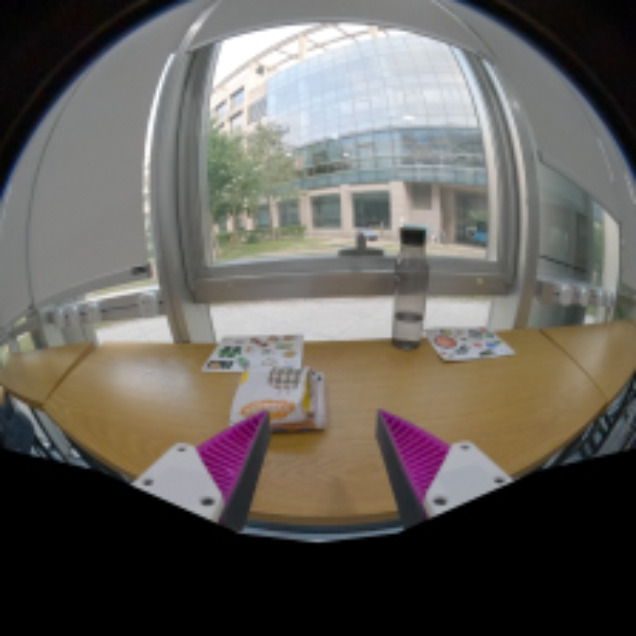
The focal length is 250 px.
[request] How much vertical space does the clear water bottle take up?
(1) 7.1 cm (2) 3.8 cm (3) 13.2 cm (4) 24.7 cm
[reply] 4
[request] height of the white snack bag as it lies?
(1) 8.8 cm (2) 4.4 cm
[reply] 2
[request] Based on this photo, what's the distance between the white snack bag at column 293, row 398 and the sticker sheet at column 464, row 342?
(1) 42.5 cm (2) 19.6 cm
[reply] 1
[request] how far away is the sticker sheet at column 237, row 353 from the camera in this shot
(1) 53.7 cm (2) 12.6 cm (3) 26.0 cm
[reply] 1
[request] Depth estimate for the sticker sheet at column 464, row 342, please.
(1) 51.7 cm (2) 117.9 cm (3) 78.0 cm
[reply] 1
